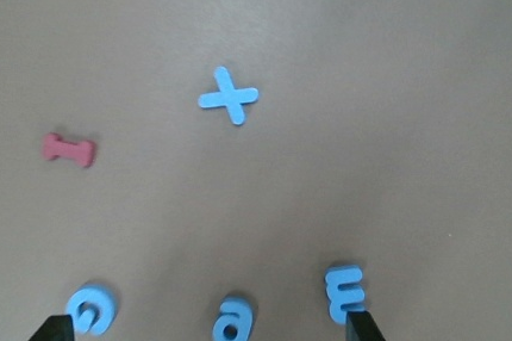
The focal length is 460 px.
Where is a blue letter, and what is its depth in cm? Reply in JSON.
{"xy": [232, 328], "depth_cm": 32.0}
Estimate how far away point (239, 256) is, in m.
0.320
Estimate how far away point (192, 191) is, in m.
0.316
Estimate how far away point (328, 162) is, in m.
0.314
